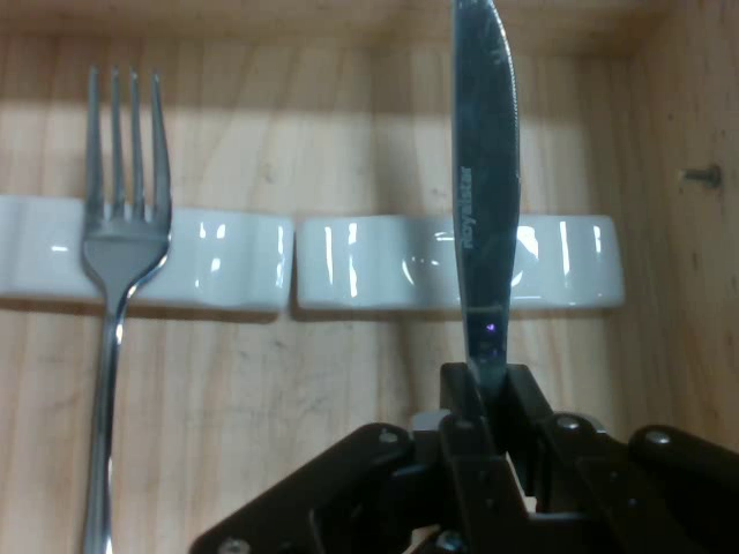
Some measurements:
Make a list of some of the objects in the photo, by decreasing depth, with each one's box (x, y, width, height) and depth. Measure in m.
- white ceramic cutlery rest: [297, 215, 327, 95]; 0.238 m
- white ceramic cutlery rest: [0, 196, 294, 116]; 0.232 m
- silver fork: [82, 67, 90, 487]; 0.225 m
- metal screw: [679, 165, 43, 23]; 0.225 m
- metal screw: [557, 415, 23, 16]; 0.138 m
- metal screw: [379, 429, 19, 15]; 0.134 m
- metal screw: [645, 431, 26, 13]; 0.132 m

